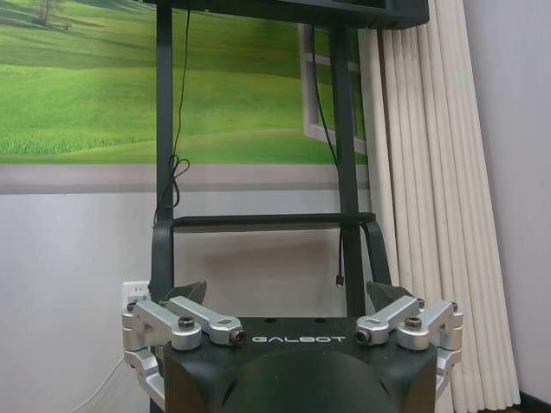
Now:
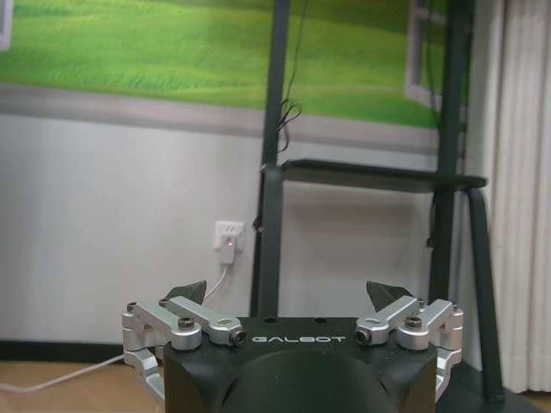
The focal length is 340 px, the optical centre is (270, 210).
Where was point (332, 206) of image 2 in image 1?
[244, 251]
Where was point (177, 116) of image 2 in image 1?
[71, 178]
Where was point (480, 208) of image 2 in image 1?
[377, 240]
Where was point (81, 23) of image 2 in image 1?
out of view
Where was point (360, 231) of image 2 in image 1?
[276, 273]
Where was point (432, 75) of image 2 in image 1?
[329, 113]
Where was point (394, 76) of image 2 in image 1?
[292, 117]
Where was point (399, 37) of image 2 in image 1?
[293, 81]
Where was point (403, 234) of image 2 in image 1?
[320, 270]
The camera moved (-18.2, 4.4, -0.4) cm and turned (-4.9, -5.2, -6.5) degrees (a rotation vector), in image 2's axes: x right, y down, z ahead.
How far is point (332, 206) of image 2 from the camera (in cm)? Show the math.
In image 1: (244, 251)
Lens distortion: small
With the camera's turn undone = (244, 251) rotated by (4.9, 5.2, 6.5) degrees = (272, 220)
Disparity in x = 272 - 332 = -60 px
Pixels from centre = 272 - 270 = 2 px
Depth = (focal length * move right - pixels from centre * move ahead) / disparity = (340 * (-18.2) - 2 * (-0.4)) / (-60) = (-6188 - (-0.8)) / (-60) = -6187.2 / (-60) = 103.1 cm
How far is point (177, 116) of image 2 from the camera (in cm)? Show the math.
In image 1: (71, 178)
Lens distortion: small
With the camera's turn undone = (71, 178) rotated by (4.9, 5.2, 6.5) degrees = (114, 131)
Disparity in x = 114 - 177 = -63 px
Pixels from centre = 114 - 270 = -156 px
Depth = (focal length * move right - pixels from centre * move ahead) / disparity = (340 * (-18.2) - (-156) * (-0.4)) / (-63) = (-6188 - 62.4) / (-63) = -6250.4 / (-63) = 99.2 cm
